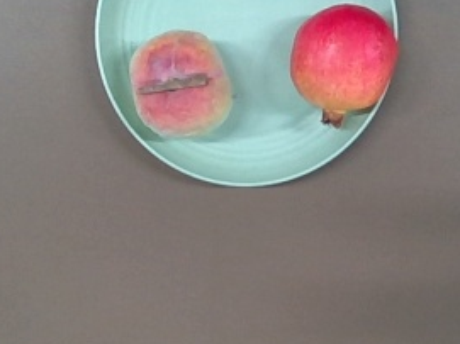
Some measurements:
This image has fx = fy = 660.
A string stretched from the red fruit at 345,51 to the peach at 182,88 would measure 11.4 cm.
Measured across, the peach at 182,88 comes to 6.4 cm.
For the red fruit at 345,51, the width is 7.7 cm.
From where the picture was taken, the peach at 182,88 is about 44.1 cm away.
